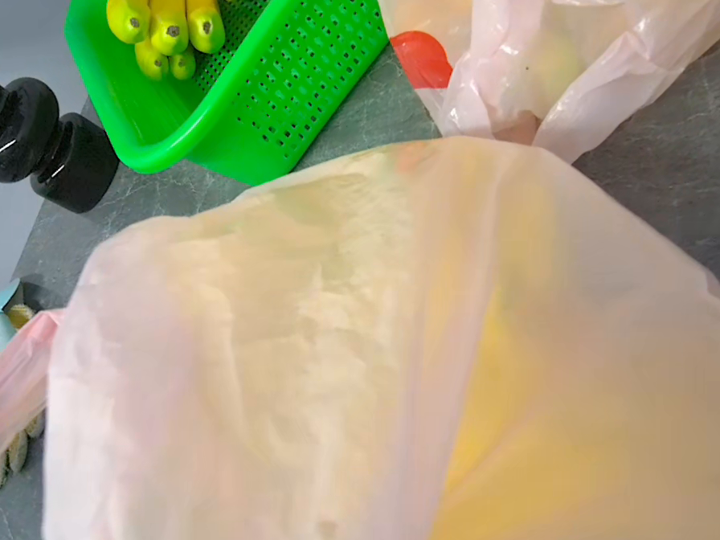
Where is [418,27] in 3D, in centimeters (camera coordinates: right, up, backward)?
(2.7, 11.1, -27.5)

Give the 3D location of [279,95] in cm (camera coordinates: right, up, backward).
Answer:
(-5.0, 9.8, -32.9)

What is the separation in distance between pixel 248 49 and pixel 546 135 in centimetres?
15.8

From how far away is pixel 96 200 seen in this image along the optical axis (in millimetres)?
560

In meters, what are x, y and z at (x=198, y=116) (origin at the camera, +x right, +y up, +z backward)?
(-0.089, 0.077, -0.292)

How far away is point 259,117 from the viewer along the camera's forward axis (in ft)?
1.073

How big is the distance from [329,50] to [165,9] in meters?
0.181

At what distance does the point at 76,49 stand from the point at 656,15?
1.469ft

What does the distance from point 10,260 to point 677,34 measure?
28.23 inches

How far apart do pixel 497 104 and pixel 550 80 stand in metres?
0.022

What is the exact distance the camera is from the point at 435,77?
0.902 ft

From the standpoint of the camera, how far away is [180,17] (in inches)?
16.87

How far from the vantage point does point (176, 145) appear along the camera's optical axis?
0.978 feet

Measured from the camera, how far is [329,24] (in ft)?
1.047

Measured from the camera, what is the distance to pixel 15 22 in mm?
671

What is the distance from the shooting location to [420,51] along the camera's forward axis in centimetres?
27.7

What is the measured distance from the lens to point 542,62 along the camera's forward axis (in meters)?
0.214
